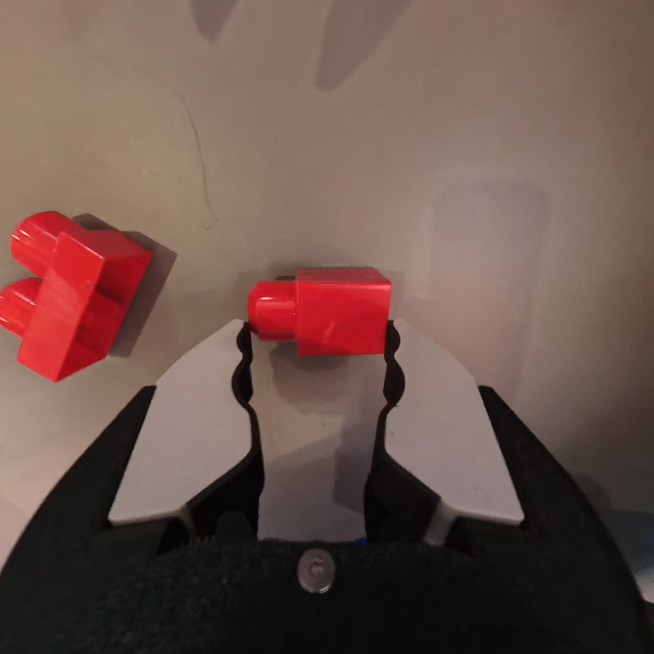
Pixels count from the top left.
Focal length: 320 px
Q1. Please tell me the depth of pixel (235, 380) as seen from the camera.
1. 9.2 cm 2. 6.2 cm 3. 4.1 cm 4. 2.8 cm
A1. 1. 9.2 cm

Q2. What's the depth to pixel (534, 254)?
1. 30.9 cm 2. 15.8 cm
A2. 2. 15.8 cm

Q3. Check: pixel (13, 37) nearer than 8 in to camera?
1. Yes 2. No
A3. 1. Yes

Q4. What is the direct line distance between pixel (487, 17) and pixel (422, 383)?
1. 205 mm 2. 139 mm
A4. 2. 139 mm

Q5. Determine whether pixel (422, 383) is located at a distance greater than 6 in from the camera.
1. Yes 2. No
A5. 2. No

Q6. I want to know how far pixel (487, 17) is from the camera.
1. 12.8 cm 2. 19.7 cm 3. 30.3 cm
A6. 1. 12.8 cm

